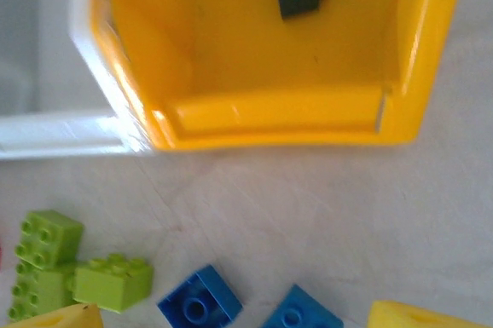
> If the aim is to nudge the blue brick located at (297, 1) so it ends up nearer the lime green brick located at (113, 282), should the gripper contact the blue brick located at (297, 1) on its left or right side from the camera's perspective?
right
> Is a leftward sweep from the image centre the one that risks meeting the lime green brick located at (113, 282)?
yes
